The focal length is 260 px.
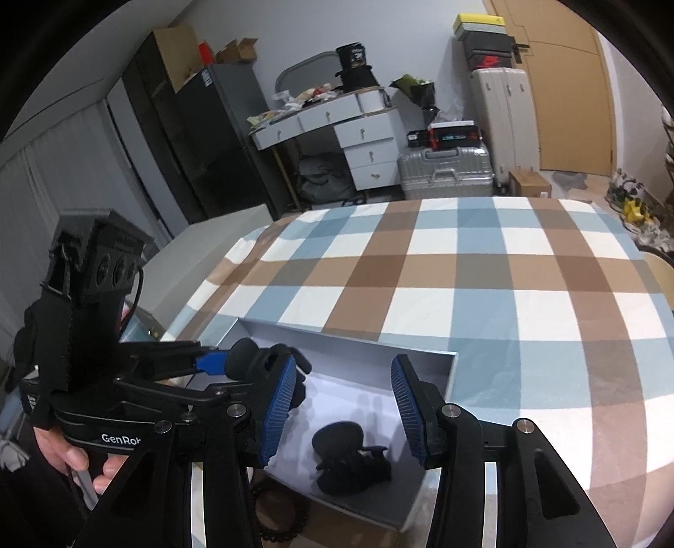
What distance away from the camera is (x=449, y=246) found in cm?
30.4

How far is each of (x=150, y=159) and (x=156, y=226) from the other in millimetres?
907

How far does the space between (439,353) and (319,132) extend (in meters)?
2.077

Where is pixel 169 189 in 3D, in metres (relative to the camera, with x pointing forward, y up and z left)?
(2.178, 1.109, 1.878)

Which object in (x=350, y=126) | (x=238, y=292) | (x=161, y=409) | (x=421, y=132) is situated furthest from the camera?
(x=350, y=126)

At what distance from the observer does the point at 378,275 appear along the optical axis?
1.004ft

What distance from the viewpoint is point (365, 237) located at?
385mm

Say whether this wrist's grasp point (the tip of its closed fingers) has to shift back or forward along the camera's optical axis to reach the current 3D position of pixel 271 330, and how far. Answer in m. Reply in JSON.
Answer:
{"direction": "forward", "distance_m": 0.069}

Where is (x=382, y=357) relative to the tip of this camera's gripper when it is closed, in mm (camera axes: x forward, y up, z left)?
(30, -4, -23)

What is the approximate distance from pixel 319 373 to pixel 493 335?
155 mm

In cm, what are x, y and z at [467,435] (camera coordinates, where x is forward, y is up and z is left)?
(6.1, -4.1, -3.6)

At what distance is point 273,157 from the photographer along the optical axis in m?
1.764

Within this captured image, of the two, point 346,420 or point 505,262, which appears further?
point 505,262

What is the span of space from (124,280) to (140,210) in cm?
347.3

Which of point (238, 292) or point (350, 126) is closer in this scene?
point (238, 292)

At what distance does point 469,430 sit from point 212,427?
0.077 metres

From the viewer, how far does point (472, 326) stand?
0.684ft

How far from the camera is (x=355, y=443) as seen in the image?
160 mm

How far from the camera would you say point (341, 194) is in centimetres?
170.5

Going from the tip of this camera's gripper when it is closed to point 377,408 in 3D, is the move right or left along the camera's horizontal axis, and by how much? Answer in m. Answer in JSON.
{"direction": "right", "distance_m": 0.024}

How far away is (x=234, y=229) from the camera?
0.498 metres

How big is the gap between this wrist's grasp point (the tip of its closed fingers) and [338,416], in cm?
8.3

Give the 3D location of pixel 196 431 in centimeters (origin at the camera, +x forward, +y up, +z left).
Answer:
(6.6, -4.5, 4.8)

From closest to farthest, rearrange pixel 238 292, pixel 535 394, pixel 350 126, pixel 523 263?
pixel 535 394 → pixel 523 263 → pixel 238 292 → pixel 350 126

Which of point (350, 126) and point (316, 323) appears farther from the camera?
point (350, 126)

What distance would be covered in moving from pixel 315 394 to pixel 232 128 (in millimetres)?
1932

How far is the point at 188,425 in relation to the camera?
6.7cm
